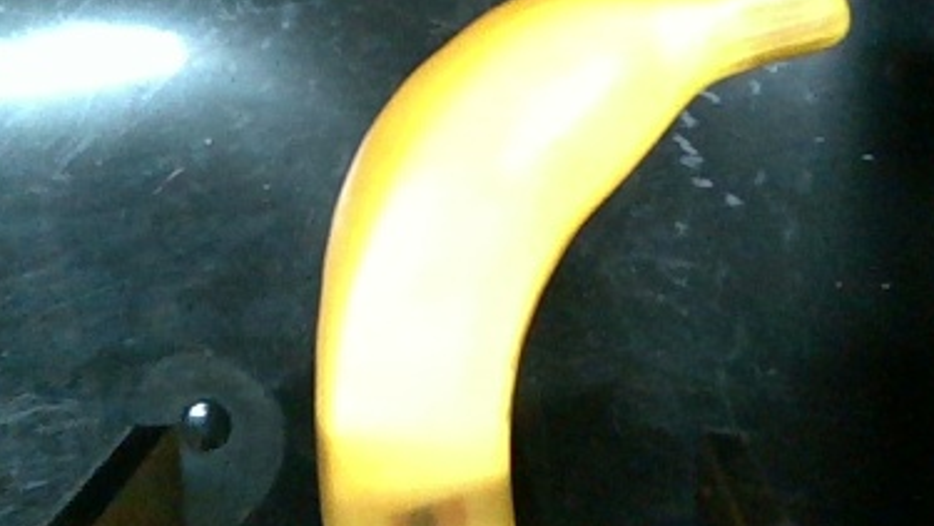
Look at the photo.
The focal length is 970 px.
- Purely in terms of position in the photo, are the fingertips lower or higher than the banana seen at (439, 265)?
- lower
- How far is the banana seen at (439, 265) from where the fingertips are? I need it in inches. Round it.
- 2 inches
